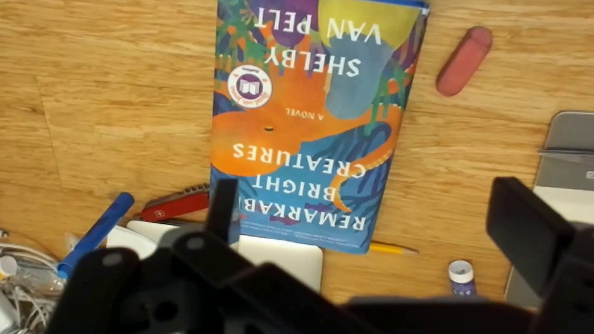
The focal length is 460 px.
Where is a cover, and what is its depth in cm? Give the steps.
Pixel: (317, 50)
Opposite edges: (214, 101), (399, 129)
Apparent span = √((399 − 214)² + (129 − 101)²) = 187 px
Actual span ≈ 15.9 cm
Distance from the camera = focal length × actual span / apparent span = 460 × 15.9 / 187 = 39.1 cm
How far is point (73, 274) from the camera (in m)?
0.10
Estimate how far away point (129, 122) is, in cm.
46.8
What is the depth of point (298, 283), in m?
0.09
